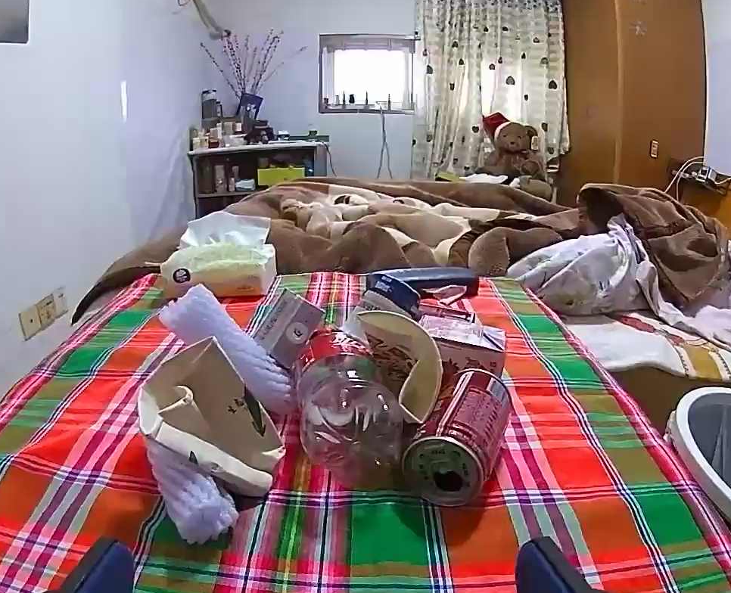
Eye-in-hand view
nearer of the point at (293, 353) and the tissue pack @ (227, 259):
the point at (293, 353)
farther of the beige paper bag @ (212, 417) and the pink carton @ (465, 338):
the pink carton
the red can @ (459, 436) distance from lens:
236 mm
